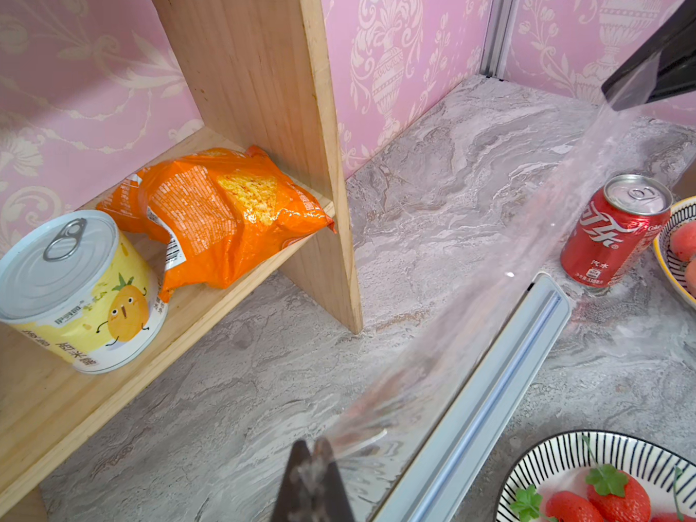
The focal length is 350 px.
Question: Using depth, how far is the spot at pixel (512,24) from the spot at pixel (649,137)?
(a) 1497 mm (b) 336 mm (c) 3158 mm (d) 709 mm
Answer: b

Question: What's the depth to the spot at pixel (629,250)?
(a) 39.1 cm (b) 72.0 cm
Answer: a

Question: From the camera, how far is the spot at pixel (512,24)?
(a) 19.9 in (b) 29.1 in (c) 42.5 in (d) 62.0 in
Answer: b

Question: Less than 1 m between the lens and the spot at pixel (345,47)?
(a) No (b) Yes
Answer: b

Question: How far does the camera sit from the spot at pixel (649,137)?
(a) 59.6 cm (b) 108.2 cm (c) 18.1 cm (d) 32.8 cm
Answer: a

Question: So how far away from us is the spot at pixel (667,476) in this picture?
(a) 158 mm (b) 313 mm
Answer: b

